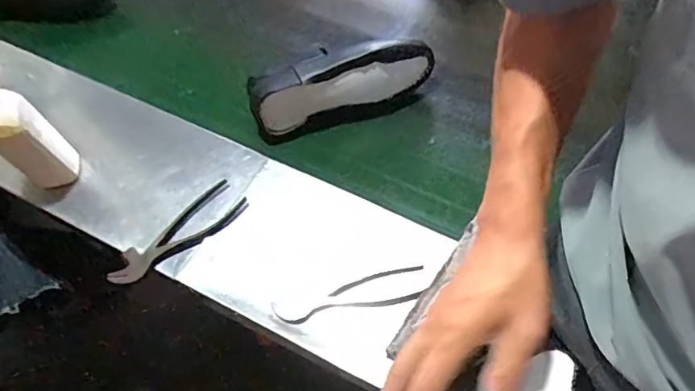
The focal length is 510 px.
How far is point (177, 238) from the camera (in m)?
0.684
